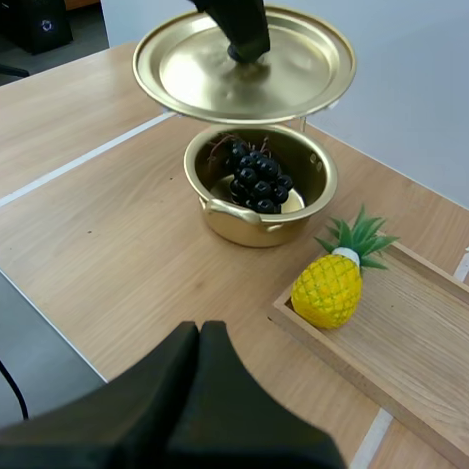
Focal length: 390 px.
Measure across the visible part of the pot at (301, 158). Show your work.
True size ≈ 14.9 cm
Opposite edges: (192, 186), (336, 186)
Size in the image = 336 - 192 = 144 px
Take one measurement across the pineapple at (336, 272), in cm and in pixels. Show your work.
True size ≈ 12.2 cm
Opposite edges: (304, 318), (377, 217)
Size in the image = √((377 - 304)² + (318 - 217)²) = 125 px
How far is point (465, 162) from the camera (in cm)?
48.1
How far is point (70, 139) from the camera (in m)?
0.520
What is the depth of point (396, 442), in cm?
31.6
